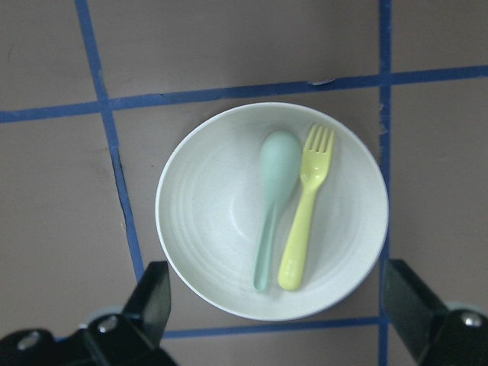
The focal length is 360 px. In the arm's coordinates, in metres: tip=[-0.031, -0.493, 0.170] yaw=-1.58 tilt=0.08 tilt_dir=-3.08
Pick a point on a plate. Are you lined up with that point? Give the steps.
Plate: pixel (210, 220)
Spot straight below the gripper: (266, 176)
Offset right in the image ≈ -0.053 m
Offset up in the image ≈ -0.046 m
Image right, in the arm's axes = (cos(yaw), sin(yaw)) = (cos(-1.58), sin(-1.58)) = (-0.009, -1.000)
Image up, in the arm's axes = (-sin(yaw), cos(yaw)) = (1.000, -0.009)
Move = offset right × image right + offset up × image up = -0.053 × (-0.009, -1.000) + (-0.046) × (1.000, -0.009) = (-0.046, 0.053) m
Goal = tip + move = (-0.031, -0.493) + (-0.046, 0.053) = (-0.077, -0.440) m
Distance to move = √((-0.046)² + 0.053²) = 0.070 m
Lined up (within 0.02 m)? 0.070 ≥ 0.02, so no
